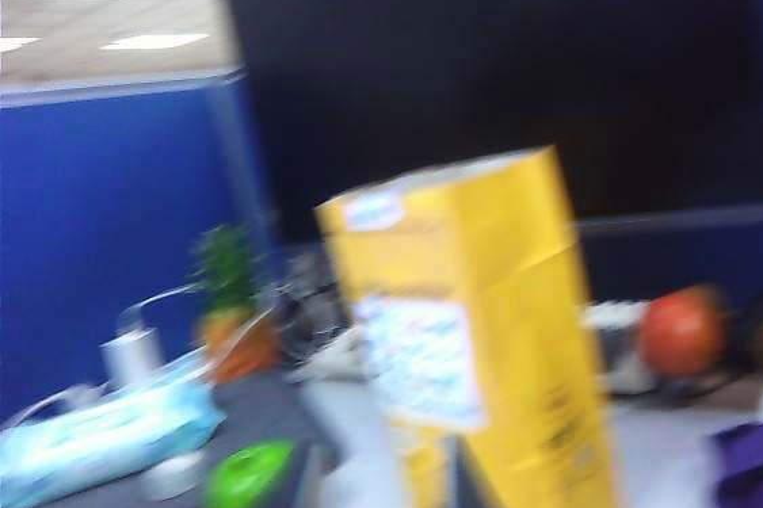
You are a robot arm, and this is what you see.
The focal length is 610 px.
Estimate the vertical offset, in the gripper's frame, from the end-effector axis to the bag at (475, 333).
down 0.186 metres
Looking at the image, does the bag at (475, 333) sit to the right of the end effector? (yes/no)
yes
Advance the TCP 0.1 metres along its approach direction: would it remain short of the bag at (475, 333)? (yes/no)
yes
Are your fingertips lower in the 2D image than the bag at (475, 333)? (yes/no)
yes
